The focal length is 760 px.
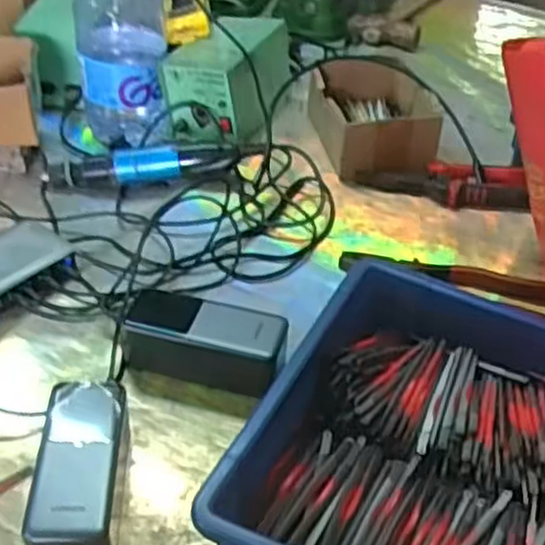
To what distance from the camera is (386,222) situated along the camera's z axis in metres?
0.79

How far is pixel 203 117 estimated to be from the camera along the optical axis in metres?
0.85

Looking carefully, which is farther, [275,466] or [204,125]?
[204,125]

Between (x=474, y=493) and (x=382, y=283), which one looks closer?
(x=474, y=493)

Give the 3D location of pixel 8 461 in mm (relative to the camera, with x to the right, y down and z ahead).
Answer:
(-193, 138, 544)

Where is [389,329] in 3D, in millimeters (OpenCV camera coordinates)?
(100, 49, 641)

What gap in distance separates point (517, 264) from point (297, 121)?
1.073ft

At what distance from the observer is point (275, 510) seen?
50.1 cm

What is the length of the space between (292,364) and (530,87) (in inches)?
11.44

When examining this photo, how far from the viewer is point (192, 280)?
0.70 m

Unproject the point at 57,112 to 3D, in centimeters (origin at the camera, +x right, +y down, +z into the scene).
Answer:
(-25.3, -18.7, 90.8)

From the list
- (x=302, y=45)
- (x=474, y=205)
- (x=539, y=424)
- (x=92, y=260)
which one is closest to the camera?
(x=539, y=424)

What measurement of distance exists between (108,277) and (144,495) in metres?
0.23

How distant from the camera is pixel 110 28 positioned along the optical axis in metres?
0.84

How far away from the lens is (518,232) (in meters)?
0.79

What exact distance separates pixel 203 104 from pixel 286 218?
0.552 feet

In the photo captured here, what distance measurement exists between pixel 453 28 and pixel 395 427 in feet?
2.67

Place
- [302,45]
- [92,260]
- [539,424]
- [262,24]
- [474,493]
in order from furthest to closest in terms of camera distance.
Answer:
1. [302,45]
2. [262,24]
3. [92,260]
4. [539,424]
5. [474,493]

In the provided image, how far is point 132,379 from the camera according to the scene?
62.4 centimetres

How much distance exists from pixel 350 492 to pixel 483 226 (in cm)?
38.8

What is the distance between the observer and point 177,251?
71.8cm

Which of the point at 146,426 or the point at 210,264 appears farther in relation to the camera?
the point at 210,264

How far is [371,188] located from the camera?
2.734ft
